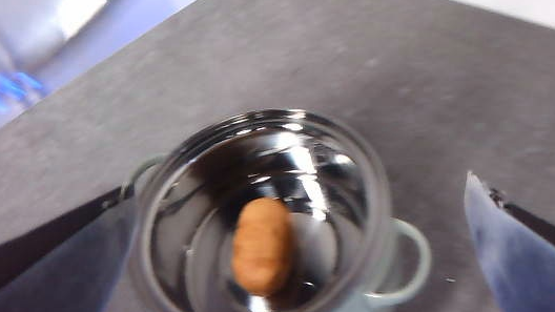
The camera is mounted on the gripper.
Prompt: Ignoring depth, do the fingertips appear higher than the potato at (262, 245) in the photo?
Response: Yes.

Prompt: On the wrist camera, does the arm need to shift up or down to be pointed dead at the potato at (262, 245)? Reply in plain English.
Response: In the wrist camera frame, the gripper points at the potato at (262, 245) by going down.

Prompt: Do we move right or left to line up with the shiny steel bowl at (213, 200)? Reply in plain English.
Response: To grasp the shiny steel bowl at (213, 200), the jaws have to slide left.

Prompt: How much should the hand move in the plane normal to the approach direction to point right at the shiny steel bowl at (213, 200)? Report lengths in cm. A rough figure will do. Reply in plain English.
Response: To line the gripper up with the shiny steel bowl at (213, 200) in its own frame, it should move 10 centimeters left and 22 centimeters down.

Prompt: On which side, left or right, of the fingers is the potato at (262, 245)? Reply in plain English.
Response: To reach the potato at (262, 245), the hand has to go left.

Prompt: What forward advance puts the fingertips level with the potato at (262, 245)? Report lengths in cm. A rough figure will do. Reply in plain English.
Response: Projected onto the approach axis, the distance from the fingertips to the potato at (262, 245) comes to 24 centimeters.

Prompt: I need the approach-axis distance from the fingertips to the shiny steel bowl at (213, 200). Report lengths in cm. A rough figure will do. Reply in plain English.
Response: Projected onto the approach axis, the distance from the fingertips to the shiny steel bowl at (213, 200) comes to 33 centimeters.

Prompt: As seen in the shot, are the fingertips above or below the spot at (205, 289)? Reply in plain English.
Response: In the shot, the fingertips are above the spot at (205, 289).

